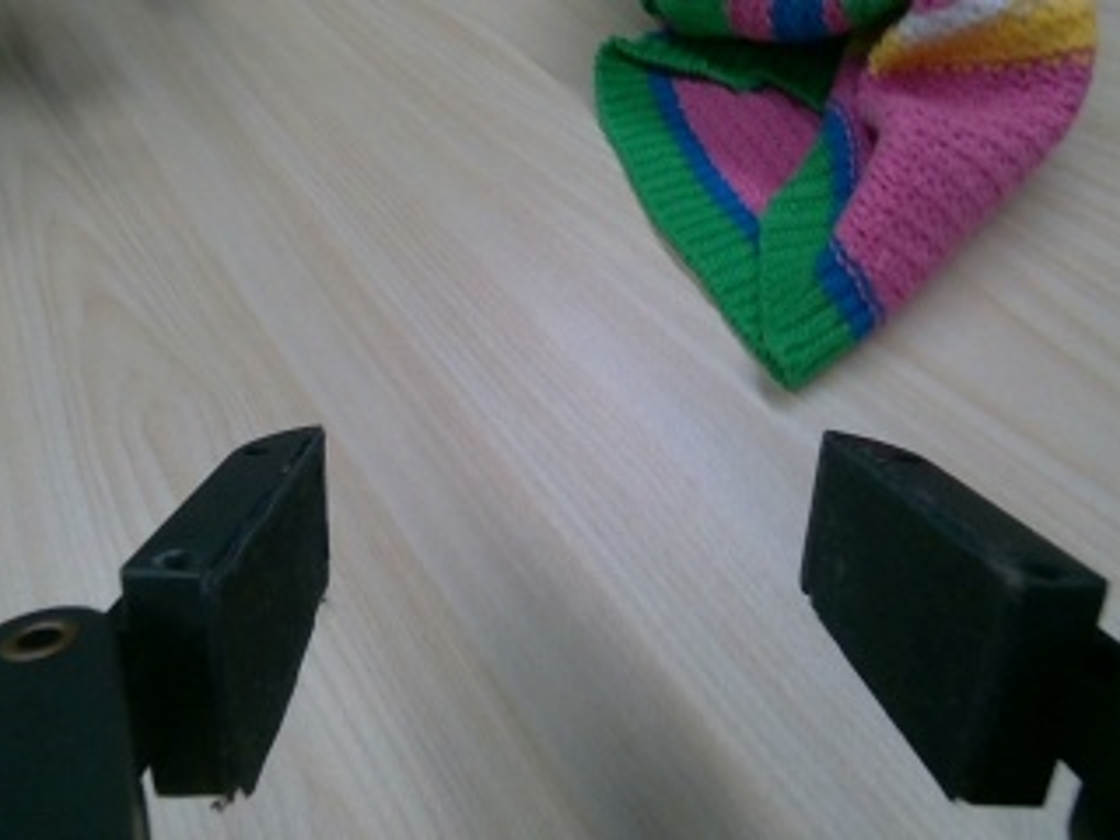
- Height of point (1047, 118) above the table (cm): 2.6
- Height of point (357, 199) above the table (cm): 0.0
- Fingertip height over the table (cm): 5.2
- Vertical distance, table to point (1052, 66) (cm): 3.0
